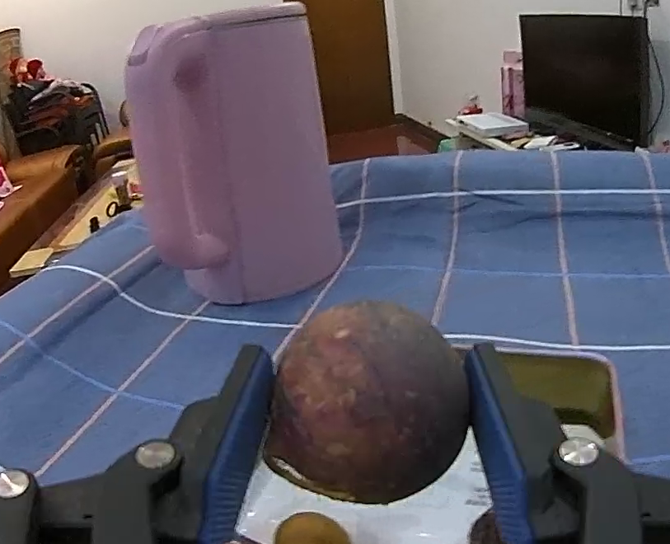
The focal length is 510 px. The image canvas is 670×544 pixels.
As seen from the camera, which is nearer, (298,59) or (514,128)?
(298,59)

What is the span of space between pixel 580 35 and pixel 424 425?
190.5 centimetres

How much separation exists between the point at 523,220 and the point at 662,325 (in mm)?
161

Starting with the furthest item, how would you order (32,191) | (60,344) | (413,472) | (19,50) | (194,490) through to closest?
(19,50), (32,191), (60,344), (413,472), (194,490)

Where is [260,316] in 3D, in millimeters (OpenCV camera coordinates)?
(-54, 33, 362)

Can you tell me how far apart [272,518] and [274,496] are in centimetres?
1.2

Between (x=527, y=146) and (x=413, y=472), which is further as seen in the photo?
(x=527, y=146)

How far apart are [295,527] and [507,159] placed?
1.210 ft

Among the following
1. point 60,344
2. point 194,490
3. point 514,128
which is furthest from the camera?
point 514,128

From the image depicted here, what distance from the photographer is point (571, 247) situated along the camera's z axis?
1.226 ft

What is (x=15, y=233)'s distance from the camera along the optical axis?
6.766 ft

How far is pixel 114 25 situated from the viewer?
11.714ft

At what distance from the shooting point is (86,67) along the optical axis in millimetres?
3654

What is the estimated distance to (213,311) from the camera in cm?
37.6

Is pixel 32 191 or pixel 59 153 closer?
pixel 32 191

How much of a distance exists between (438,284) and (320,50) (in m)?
4.128

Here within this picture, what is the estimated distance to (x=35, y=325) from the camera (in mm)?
321

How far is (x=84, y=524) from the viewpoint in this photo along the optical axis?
6.8 cm

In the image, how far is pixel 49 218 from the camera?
97.13 inches

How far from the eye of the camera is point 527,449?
0.080m

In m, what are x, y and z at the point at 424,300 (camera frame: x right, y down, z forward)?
(0.062, 0.020, 0.348)

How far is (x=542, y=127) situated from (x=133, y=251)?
76.52 inches

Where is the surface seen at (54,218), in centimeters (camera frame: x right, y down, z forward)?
(-159.7, -27.4, 254.0)
